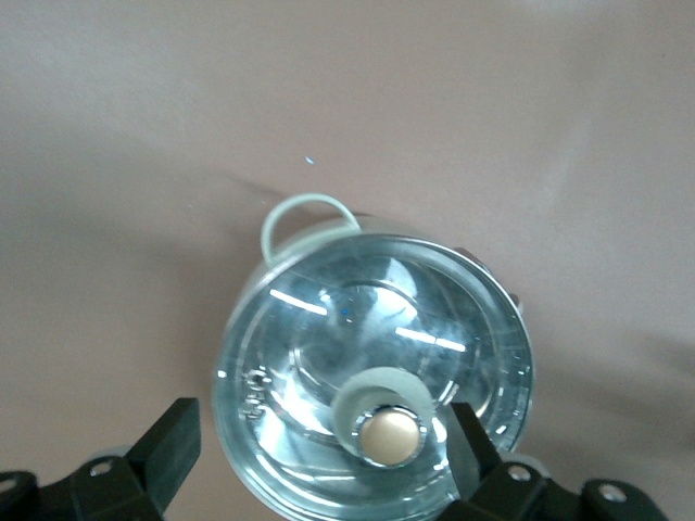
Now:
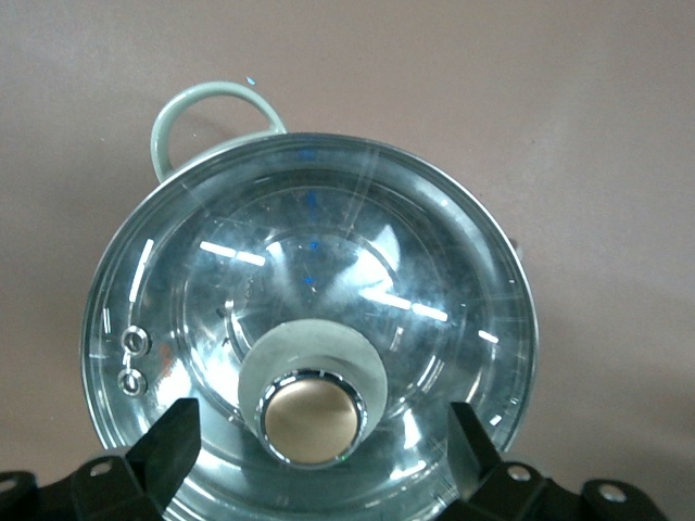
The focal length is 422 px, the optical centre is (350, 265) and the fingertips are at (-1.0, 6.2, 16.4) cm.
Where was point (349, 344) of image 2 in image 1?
[408, 384]
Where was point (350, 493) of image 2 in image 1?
[403, 483]
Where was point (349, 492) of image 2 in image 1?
[402, 482]
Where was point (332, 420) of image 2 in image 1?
[404, 436]
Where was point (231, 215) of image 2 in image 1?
[309, 279]
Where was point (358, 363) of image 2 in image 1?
[416, 396]
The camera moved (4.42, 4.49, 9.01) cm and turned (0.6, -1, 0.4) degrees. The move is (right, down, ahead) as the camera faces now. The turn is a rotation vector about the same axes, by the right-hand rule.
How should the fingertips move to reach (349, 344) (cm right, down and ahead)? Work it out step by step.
Same point in image 1: (408, 384)
Lens distortion: small
With the camera's turn undone = (408, 384) rotated by (-0.6, 1, -0.4) degrees = (417, 389)
Shift in x = 417 - 349 = 68 px
Pixels from centre = 417 - 350 = 67 px
Depth = (focal length * move right - pixels from centre * move ahead) / shift = (422 * 4.42 - 67 * 9.01) / 68 = (1865.24 - 603.67) / 68 = 1261.57 / 68 = 18.6 cm
Right of the camera = (x - centre x) * depth / focal length = (349 - 350) * 18.6 / 422 = 0.0 cm
Down from the camera = (y - centre y) * depth / focal length = (344 - 265) * 18.6 / 422 = 3.5 cm
From the fingertips = (right, down, depth) - fingertips = (0.0, 3.5, 18.6) - (-1.0, 6.2, 16.4) = (1.0, -2.7, 2.2) cm
Between the fingers? no
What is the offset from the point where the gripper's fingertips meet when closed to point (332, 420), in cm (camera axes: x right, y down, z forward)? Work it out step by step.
Same point in image 1: (404, 436)
Lens distortion: small
With the camera's turn undone = (404, 436) rotated by (-0.6, 1, -0.4) degrees = (413, 441)
Shift in x = 413 - 332 = 81 px
Pixels from centre = 413 - 350 = 63 px
Depth = (focal length * move right - pixels from centre * move ahead) / shift = (422 * 4.42 - 63 * 9.01) / 81 = (1865.24 - 567.63) / 81 = 1297.61 / 81 = 16.0 cm
Right of the camera = (x - centre x) * depth / focal length = (332 - 350) * 16.0 / 422 = -0.7 cm
Down from the camera = (y - centre y) * depth / focal length = (420 - 265) * 16.0 / 422 = 5.9 cm
From the fingertips = (right, down, depth) - fingertips = (-0.7, 5.9, 16.0) - (-1.0, 6.2, 16.4) = (0.3, -0.3, -0.4) cm
Between the fingers? yes
